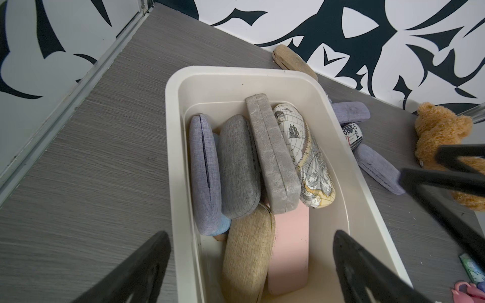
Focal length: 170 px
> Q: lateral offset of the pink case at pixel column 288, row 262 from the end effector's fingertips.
Right 6.2 cm
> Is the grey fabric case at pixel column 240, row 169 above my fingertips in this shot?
Yep
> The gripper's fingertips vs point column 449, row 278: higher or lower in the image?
Higher
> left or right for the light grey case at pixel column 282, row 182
Right
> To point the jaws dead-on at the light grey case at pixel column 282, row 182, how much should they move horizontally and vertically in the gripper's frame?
Right 3.6 cm / down 2.4 cm
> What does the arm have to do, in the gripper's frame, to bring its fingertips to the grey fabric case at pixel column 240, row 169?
Left 0.9 cm / down 3.8 cm / forward 12.2 cm
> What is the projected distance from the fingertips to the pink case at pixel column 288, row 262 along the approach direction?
About 9.0 cm
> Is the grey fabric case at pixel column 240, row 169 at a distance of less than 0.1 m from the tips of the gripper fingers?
Nope
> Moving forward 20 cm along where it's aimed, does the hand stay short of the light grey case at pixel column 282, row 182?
Nope
